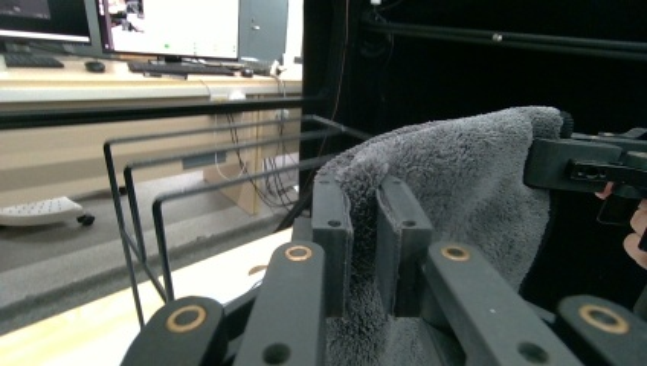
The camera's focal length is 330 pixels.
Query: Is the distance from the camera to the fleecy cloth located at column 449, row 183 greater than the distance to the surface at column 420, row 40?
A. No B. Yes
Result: A
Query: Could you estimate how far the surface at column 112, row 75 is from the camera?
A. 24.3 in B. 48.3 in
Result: B
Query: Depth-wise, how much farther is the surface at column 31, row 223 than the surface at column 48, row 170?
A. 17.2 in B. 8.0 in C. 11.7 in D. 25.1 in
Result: C
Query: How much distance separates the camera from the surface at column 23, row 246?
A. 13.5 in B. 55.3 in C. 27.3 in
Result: B
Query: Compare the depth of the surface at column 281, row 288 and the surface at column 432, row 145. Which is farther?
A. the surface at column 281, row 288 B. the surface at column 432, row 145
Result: B
